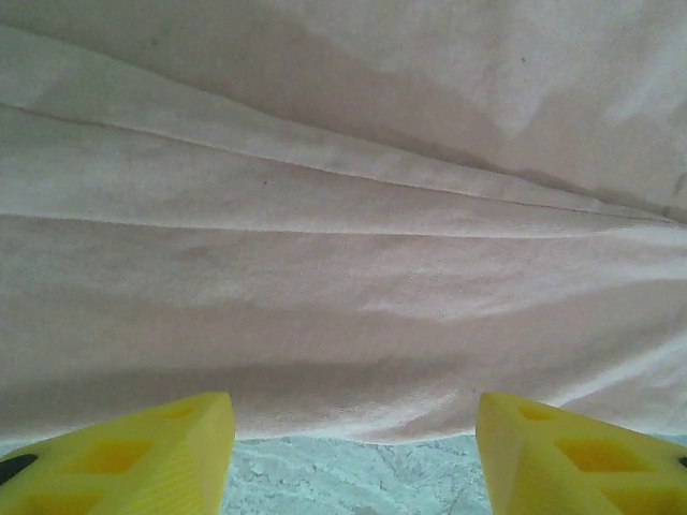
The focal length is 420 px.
Give the depth of pixel (160, 337) relative to the camera. (in cm)
About 13.1 cm.
Give the depth of pixel (418, 43) relative to the camera. (in cm)
About 13.7 cm.
Give the depth of pixel (81, 46) relative to the camera. (in cm)
About 10.4 cm.
Give the depth of pixel (236, 298) relative to the camera. (in cm)
About 13.7 cm.
